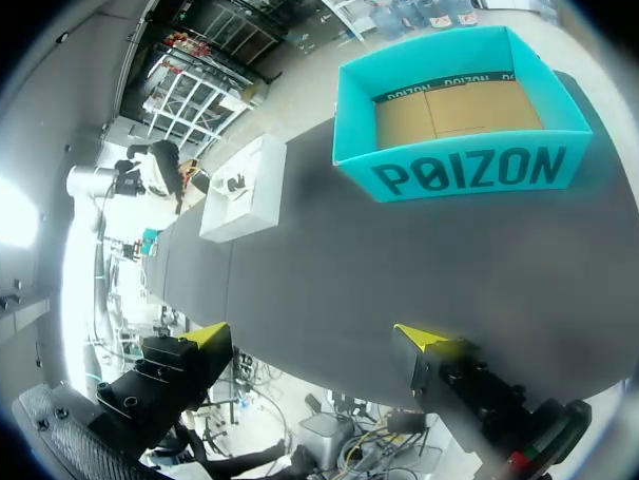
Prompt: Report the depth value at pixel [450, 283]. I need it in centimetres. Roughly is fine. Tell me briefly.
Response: Along the camera's viewing axis, pixel [450, 283] is 32 cm out.

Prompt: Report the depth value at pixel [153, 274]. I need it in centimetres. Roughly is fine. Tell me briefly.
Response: Along the camera's viewing axis, pixel [153, 274] is 199 cm out.

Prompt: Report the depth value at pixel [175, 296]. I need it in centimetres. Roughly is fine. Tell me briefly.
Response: Along the camera's viewing axis, pixel [175, 296] is 121 cm out.

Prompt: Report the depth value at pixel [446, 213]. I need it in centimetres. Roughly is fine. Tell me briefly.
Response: Along the camera's viewing axis, pixel [446, 213] is 35 cm out.

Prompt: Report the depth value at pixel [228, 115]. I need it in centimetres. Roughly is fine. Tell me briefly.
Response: Along the camera's viewing axis, pixel [228, 115] is 353 cm out.

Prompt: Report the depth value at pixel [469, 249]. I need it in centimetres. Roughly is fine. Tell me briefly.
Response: Along the camera's viewing axis, pixel [469, 249] is 31 cm out.

